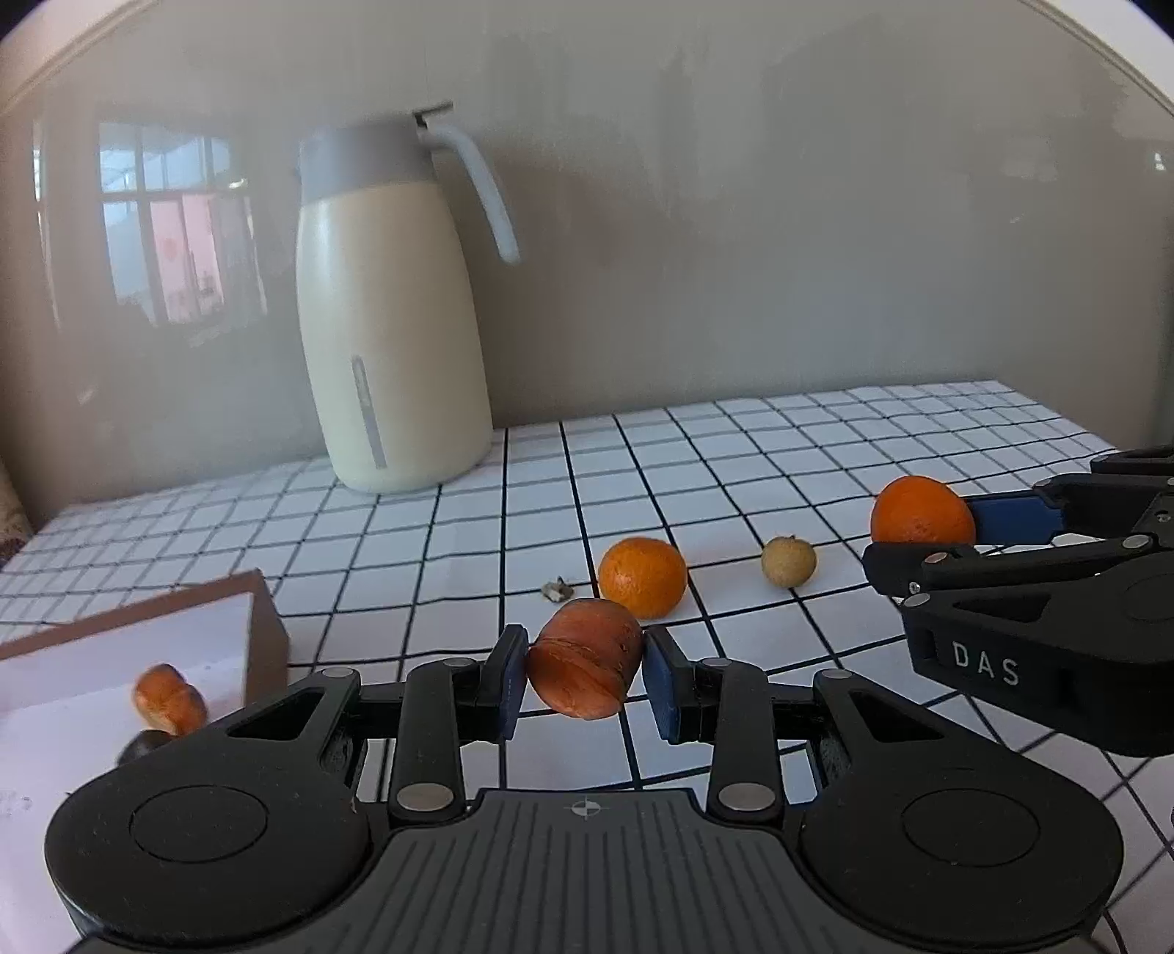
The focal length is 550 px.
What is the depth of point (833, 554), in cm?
27.9
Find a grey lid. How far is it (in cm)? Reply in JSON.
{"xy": [376, 150], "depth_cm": 28.4}
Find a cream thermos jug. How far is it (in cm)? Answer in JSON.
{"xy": [385, 299], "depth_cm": 32.2}
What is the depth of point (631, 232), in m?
0.43
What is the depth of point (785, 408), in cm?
46.7
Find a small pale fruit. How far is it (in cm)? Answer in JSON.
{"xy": [789, 558], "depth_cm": 24.9}
